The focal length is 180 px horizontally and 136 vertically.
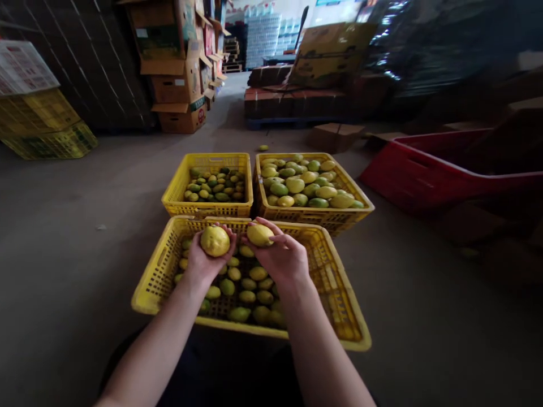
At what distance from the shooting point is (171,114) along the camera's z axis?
1.419 metres

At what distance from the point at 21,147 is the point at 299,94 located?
2453 millimetres

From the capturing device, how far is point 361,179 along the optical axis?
138.4 centimetres

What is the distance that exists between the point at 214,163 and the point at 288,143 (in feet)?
2.904

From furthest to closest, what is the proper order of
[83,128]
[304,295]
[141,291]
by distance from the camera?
[83,128] → [141,291] → [304,295]

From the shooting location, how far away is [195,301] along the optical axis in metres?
0.265

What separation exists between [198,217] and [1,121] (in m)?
1.670

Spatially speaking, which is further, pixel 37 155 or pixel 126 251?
pixel 37 155

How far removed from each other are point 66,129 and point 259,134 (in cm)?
167.6

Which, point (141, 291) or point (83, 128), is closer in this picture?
point (141, 291)

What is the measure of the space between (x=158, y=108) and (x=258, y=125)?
94.7cm

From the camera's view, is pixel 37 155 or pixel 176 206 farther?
pixel 37 155

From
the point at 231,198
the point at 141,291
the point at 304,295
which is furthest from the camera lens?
the point at 231,198

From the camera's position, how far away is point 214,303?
0.596m

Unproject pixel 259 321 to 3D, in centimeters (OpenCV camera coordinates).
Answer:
(-4.0, 47.0, 57.6)

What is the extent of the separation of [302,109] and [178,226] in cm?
171.7

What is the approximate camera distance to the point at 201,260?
302 mm

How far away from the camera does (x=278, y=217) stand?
734 millimetres

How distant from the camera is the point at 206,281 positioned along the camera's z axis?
286mm

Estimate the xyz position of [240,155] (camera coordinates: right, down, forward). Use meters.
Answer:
(-0.160, -0.340, 0.956)

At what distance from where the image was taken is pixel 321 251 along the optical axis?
632 mm

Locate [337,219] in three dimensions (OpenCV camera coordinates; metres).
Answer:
(0.226, 0.078, 0.800)

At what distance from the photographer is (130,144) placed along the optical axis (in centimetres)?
142.1
